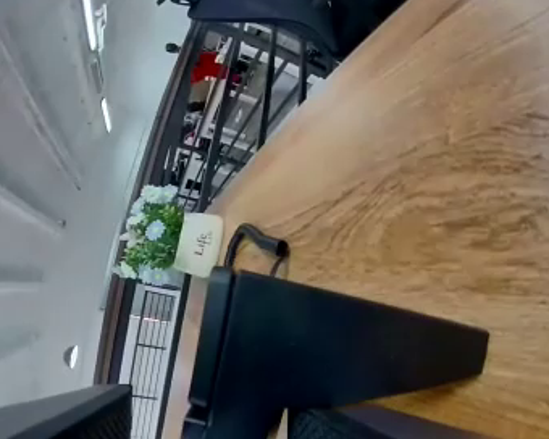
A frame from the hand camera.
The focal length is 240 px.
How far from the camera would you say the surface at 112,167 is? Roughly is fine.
That's 4.66 metres.

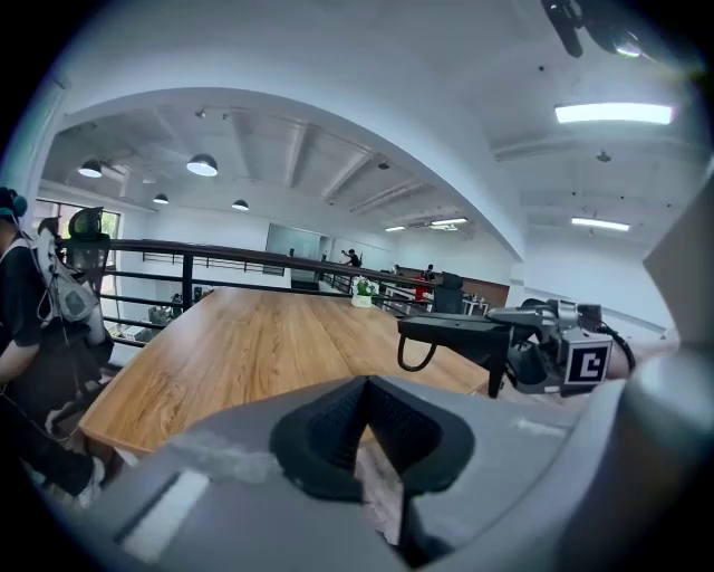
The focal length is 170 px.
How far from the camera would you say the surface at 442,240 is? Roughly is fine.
That's 5.20 metres.

